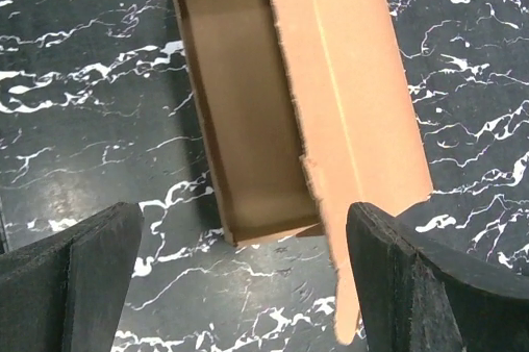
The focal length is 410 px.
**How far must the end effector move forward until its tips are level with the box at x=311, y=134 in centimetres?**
~4.1 cm

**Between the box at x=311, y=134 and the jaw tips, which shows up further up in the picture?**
the box at x=311, y=134

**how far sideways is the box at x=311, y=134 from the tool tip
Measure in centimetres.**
3.0 cm right

